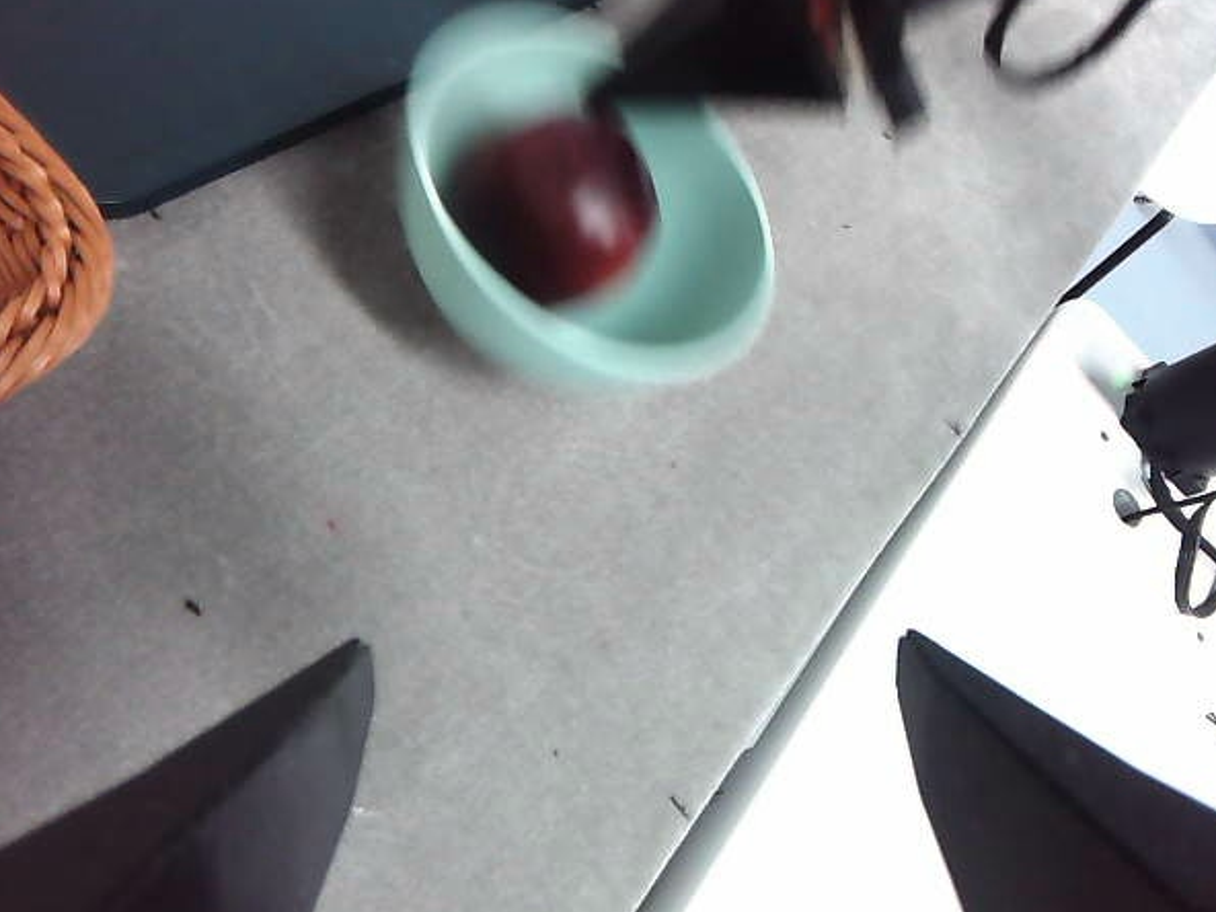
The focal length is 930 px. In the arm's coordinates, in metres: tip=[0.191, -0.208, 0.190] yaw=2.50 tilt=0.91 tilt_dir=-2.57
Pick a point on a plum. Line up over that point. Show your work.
Plum: at (553, 206)
Spot straight below the gripper: (389, 799)
Gap right in the image ~ 0.017 m
Gap up in the image ~ 0.165 m
Image right, in the arm's axes = (cos(yaw), sin(yaw)) = (cos(2.50), sin(2.50)) = (-0.801, 0.598)
Image up, in the arm's axes = (-sin(yaw), cos(yaw)) = (-0.598, -0.801)
Move = gap right * image right + gap up * image up = 0.017 * (-0.801, 0.598) + 0.165 * (-0.598, -0.801) = (-0.112, -0.122) m
New position = tip + move = (0.191, -0.208) + (-0.112, -0.122) = (0.079, -0.330) m
Distance to move = sqrt((-0.112)**2 + (-0.122)**2) = 0.166 m
Lined up to begin with (within 0.02 m)? 0.166 >= 0.02, so no
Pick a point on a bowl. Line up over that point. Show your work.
Bowl: at (687, 315)
Spot straight below the gripper: (389, 799)
Gap right in the image ~ 0.080 m
Gap up in the image ~ 0.163 m
Image right, in the arm's axes = (cos(yaw), sin(yaw)) = (cos(2.50), sin(2.50)) = (-0.801, 0.598)
Image up, in the arm's axes = (-sin(yaw), cos(yaw)) = (-0.598, -0.801)
Move = gap right * image right + gap up * image up = 0.080 * (-0.801, 0.598) + 0.163 * (-0.598, -0.801) = (-0.162, -0.083) m
New position = tip + move = (0.191, -0.208) + (-0.162, -0.083) = (0.029, -0.291) m
Distance to move = sqrt((-0.162)**2 + (-0.083)**2) = 0.182 m
Lined up to begin with (within 0.02 m)? 0.182 >= 0.02, so no
